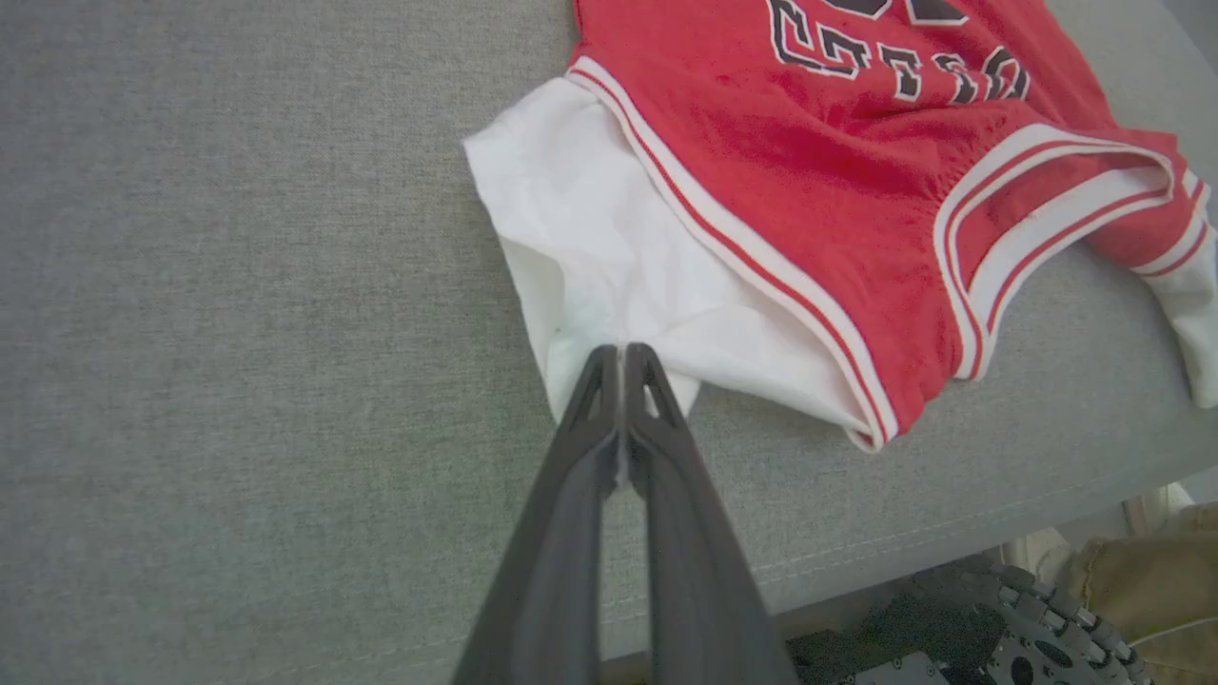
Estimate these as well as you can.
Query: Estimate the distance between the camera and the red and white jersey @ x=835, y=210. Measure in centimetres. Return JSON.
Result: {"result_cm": 19}
